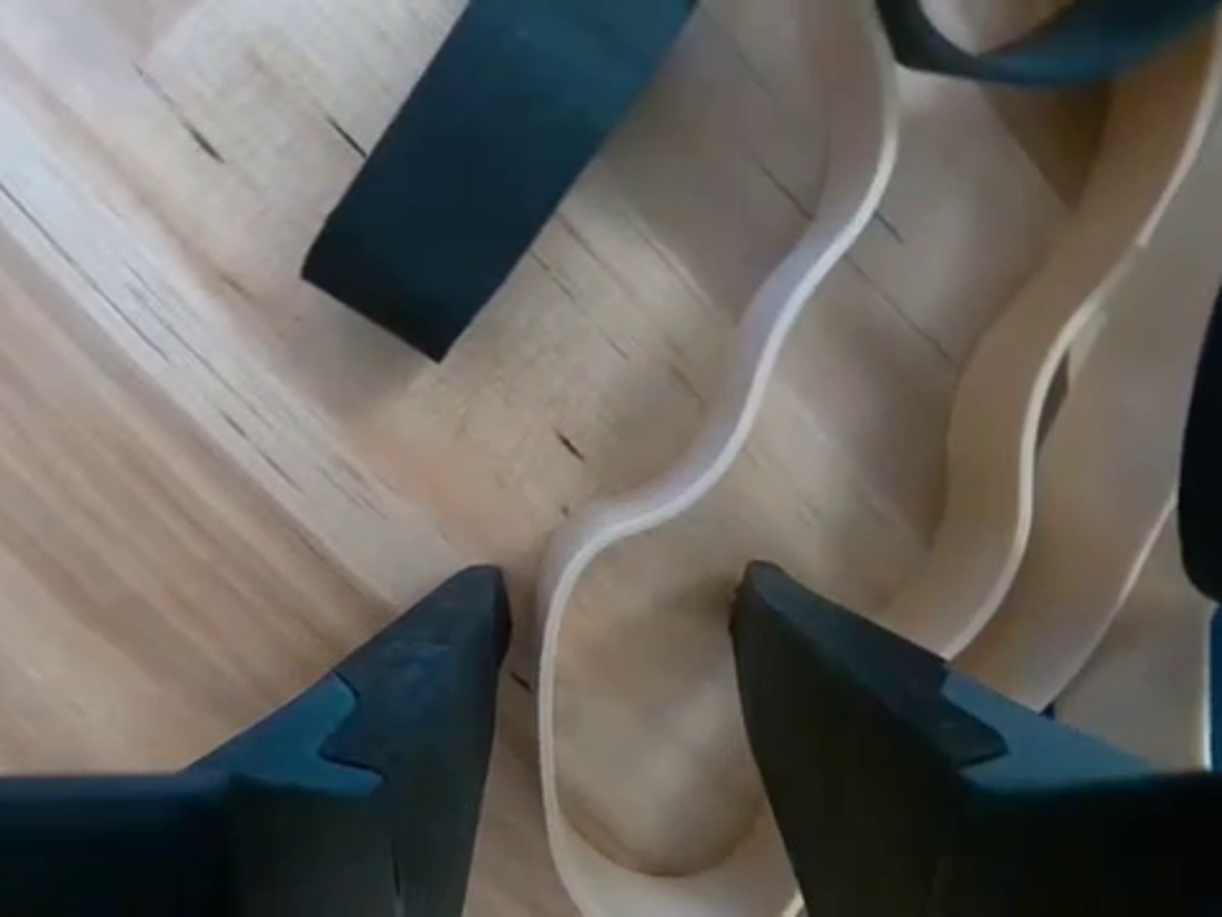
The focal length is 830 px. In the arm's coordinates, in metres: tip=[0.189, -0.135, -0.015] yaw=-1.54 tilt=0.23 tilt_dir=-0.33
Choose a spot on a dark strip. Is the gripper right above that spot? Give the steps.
Dark strip: pixel (538, 75)
Going straight down, the gripper lands at: (626, 600)
Error right in the picture ≈ -0.013 m
Error up in the picture ≈ 0.060 m
Picture right, in the arm's axes = (cos(yaw), sin(yaw)) = (cos(-1.54), sin(-1.54)) = (0.031, -1.000)
Picture up, in the arm's axes = (-sin(yaw), cos(yaw)) = (1.000, 0.031)
Move = error right · picture right + error up · picture up = -0.013 · (0.031, -1.000) + 0.060 · (1.000, 0.031) = (0.060, 0.015) m
Goal = tip + move = (0.189, -0.135) + (0.060, 0.015) = (0.249, -0.120) m
Length of the move = √(0.060² + 0.015²) = 0.062 m
Lined up (within 0.02 m)? 0.062 ≥ 0.02, so no
